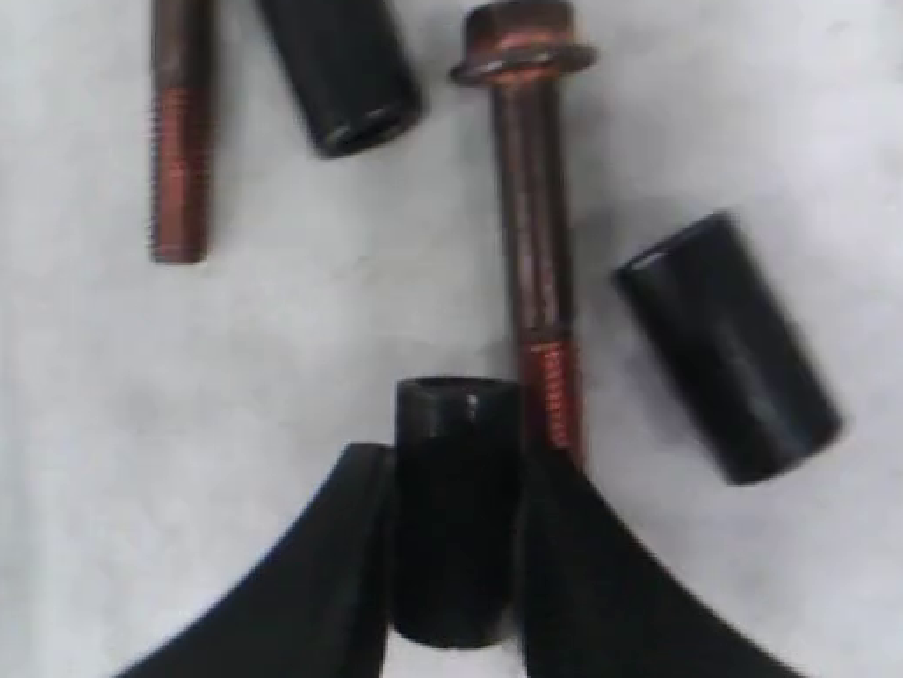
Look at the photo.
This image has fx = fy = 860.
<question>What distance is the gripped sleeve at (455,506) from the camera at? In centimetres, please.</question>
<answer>The gripped sleeve at (455,506) sits about 11 cm away.</answer>
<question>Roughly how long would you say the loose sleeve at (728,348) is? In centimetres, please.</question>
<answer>3 cm, roughly.</answer>
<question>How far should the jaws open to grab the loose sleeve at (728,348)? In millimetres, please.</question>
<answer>18 mm wide.</answer>
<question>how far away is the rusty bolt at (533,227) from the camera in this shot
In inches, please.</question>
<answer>Around 5 in.</answer>
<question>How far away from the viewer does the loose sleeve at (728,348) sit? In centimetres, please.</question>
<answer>12 cm or so.</answer>
